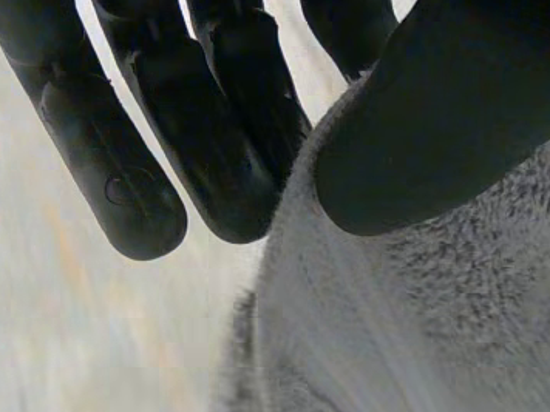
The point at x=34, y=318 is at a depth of 630 millimetres.
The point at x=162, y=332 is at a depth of 625 millimetres.
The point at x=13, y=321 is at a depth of 629 millimetres.
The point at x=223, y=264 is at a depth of 647 millimetres.
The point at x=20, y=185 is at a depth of 671 millimetres.
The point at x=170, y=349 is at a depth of 620 millimetres.
